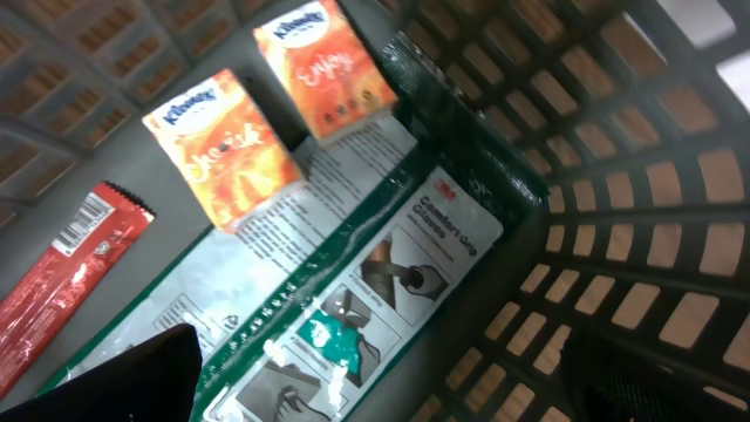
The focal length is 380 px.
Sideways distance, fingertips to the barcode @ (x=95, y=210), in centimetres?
15.2 centimetres left
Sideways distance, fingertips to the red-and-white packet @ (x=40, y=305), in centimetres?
17.5 centimetres left
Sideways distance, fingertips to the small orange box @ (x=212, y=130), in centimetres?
8.4 centimetres left
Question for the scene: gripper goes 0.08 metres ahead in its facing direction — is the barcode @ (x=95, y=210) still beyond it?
yes
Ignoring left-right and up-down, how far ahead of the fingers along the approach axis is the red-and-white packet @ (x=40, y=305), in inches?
3.3 inches
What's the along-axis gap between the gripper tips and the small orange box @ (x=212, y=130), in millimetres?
122 millimetres
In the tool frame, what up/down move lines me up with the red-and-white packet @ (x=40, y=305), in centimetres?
5.8 centimetres down
